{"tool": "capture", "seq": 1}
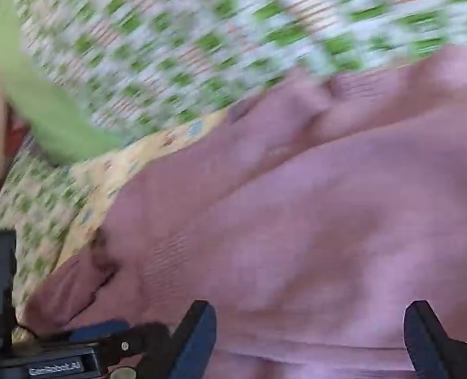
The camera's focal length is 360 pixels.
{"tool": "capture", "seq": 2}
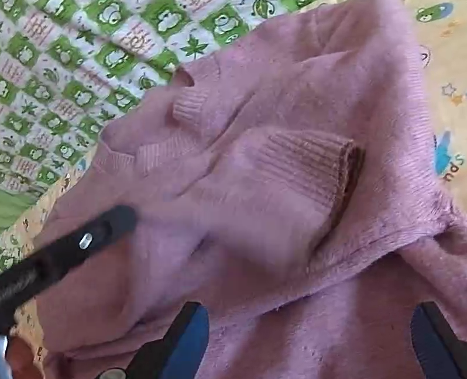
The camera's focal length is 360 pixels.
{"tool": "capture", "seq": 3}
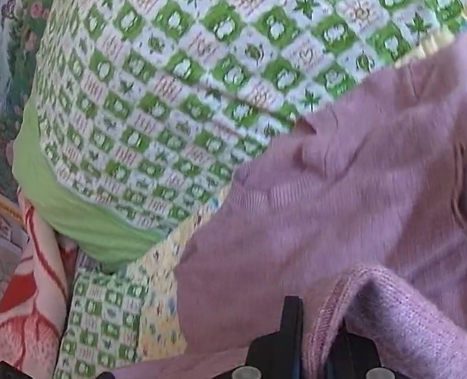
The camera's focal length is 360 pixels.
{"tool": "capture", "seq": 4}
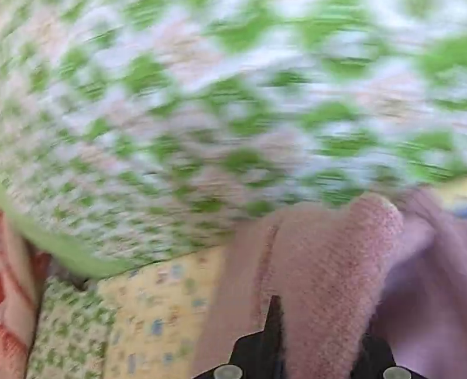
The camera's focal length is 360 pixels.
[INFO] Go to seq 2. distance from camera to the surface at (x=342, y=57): 0.199m
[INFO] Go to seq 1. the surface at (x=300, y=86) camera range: 0.309m
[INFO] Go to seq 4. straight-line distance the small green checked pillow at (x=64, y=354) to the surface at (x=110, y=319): 0.144m
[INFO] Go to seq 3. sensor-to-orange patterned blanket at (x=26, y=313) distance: 0.720m
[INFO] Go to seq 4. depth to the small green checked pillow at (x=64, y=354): 0.652m
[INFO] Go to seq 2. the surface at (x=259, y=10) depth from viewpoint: 0.315m
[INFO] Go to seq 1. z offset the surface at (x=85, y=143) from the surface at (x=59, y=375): 0.445m
